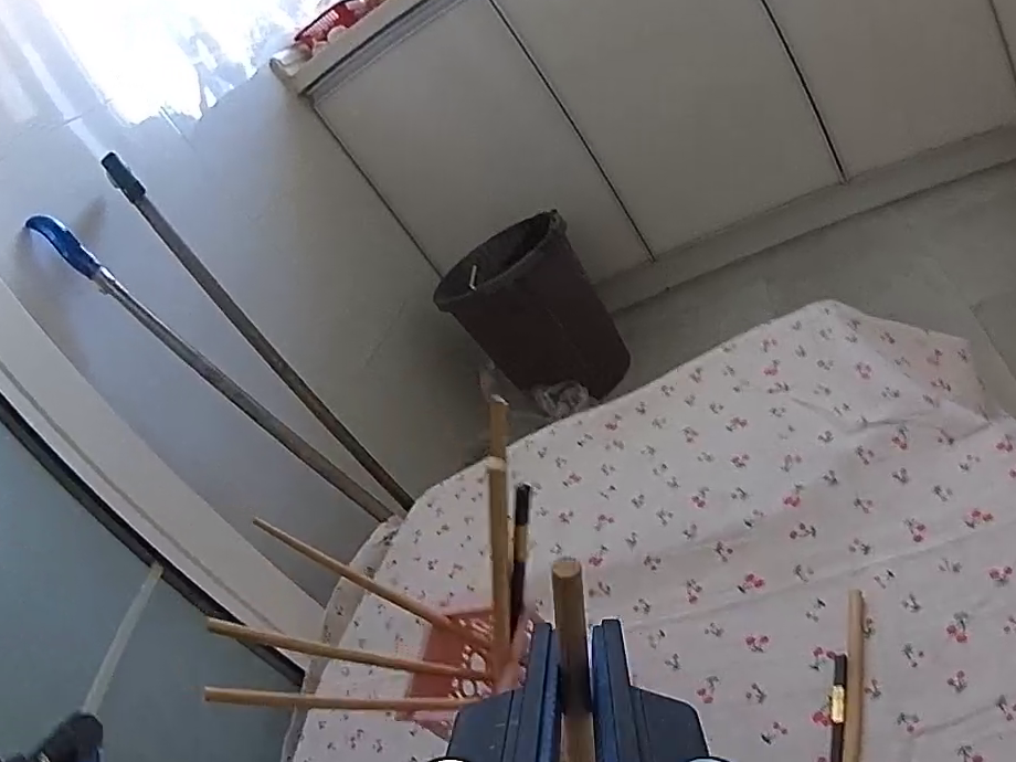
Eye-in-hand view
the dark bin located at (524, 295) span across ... 21 centimetres
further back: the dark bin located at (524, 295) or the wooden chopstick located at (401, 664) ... the dark bin
